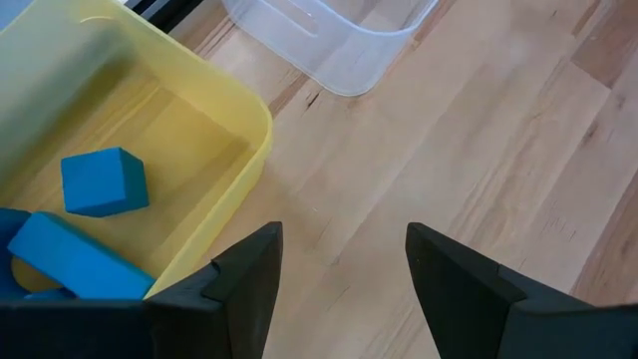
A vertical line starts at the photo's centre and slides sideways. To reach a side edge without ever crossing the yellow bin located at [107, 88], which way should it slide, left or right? Right.
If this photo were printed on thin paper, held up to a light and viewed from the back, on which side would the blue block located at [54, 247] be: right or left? Right.
